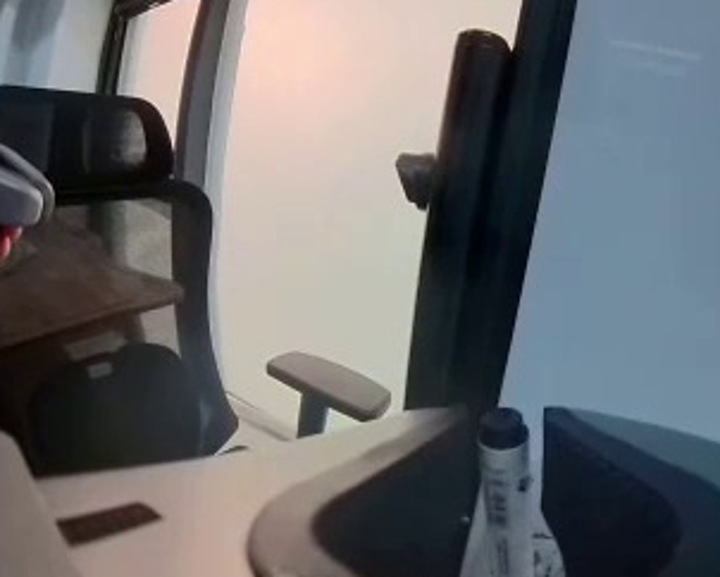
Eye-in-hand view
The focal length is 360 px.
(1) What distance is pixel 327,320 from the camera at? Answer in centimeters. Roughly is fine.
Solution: 113 cm, roughly.
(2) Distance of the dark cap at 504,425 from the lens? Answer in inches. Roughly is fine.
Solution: 4 in from the camera.
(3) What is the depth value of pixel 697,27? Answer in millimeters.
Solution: Approximately 64 mm.
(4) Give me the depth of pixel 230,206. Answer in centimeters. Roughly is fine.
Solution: 127 cm from the camera.
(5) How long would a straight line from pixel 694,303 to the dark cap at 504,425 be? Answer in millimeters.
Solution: 80 mm or so.
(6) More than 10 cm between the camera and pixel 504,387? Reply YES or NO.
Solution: YES
